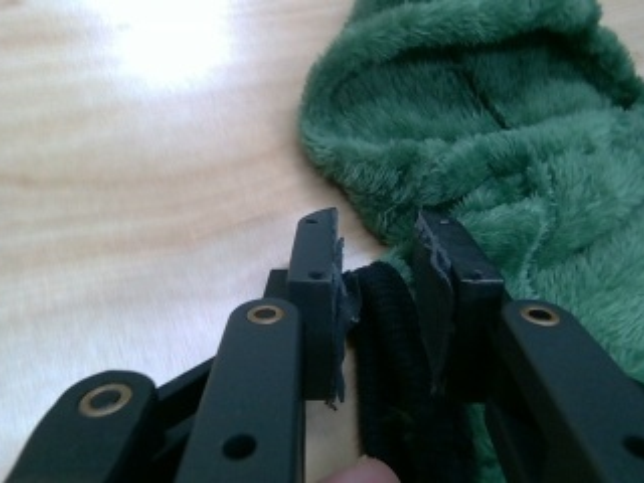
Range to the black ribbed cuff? approximately 0.089 m
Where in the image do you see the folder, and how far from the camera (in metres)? No folder in view, so I can't say.
